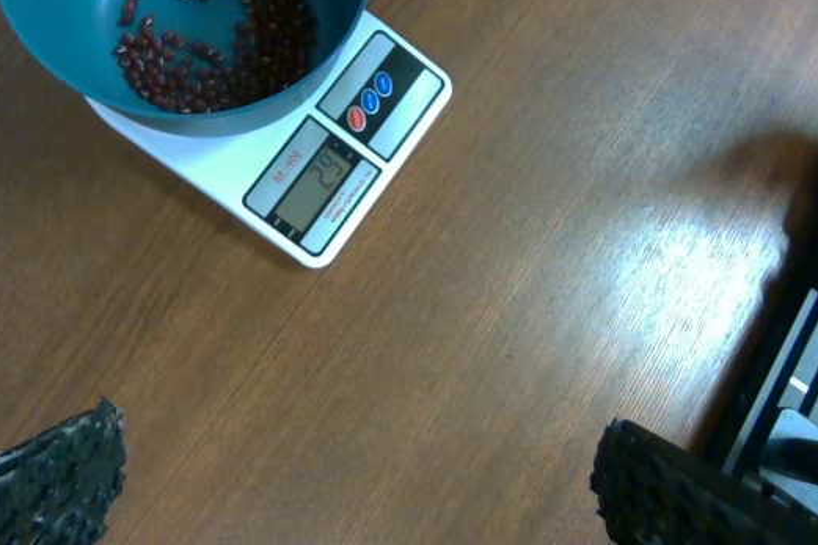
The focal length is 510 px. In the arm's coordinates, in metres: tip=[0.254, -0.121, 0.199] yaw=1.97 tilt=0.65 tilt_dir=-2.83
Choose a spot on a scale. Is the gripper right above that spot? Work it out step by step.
Scale: at (299, 175)
Spot straight below the gripper: (342, 387)
Error right in the picture ~ -0.029 m
Error up in the picture ~ 0.123 m
Picture right, in the arm's axes = (cos(yaw), sin(yaw)) = (cos(1.97), sin(1.97)) = (-0.389, 0.921)
Picture up, in the arm's axes = (-sin(yaw), cos(yaw)) = (-0.921, -0.389)
Move = error right * picture right + error up * picture up = -0.029 * (-0.389, 0.921) + 0.123 * (-0.921, -0.389) = (-0.102, -0.075) m
Target = tip + move = (0.254, -0.121) + (-0.102, -0.075) = (0.152, -0.196) m
Distance to move = sqrt((-0.102)**2 + (-0.075)**2) = 0.127 m
Lined up (within 0.02 m)? 0.127 >= 0.02, so no
